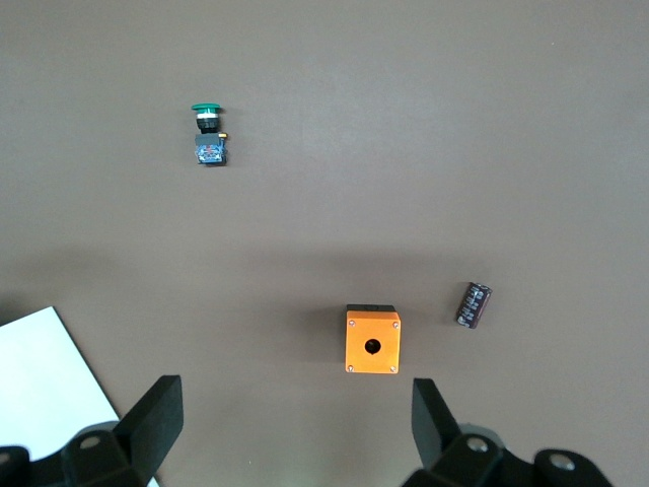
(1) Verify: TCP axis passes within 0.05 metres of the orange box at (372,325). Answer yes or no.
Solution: no
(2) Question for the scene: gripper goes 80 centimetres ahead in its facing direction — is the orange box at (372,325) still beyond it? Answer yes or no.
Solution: no
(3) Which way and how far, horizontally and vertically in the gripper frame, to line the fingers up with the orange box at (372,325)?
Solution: right 0.075 metres / down 0.089 metres
